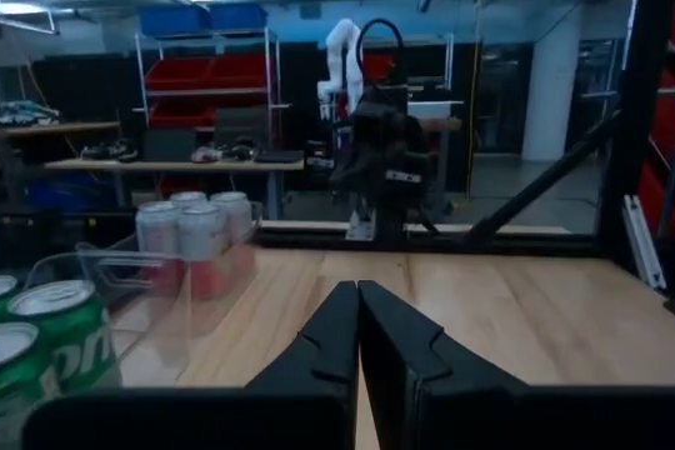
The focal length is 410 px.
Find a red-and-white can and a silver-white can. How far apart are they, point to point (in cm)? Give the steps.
Red-and-white can: at (201, 219), depth ~ 53.5 cm
Silver-white can: at (231, 200), depth ~ 59.9 cm
Gap across the image ~ 3.9 cm
Depth gap = 59.9 - 53.5 = 6.4 cm
Distance = sqrt(gap across the image**2 + depth gap**2) = sqrt(3.9**2 + 6.4**2) = 7.5 cm
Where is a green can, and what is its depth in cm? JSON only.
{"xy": [61, 306], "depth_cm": 28.0}
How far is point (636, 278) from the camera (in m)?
0.591
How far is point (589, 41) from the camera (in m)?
4.071
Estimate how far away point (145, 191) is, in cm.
340.5
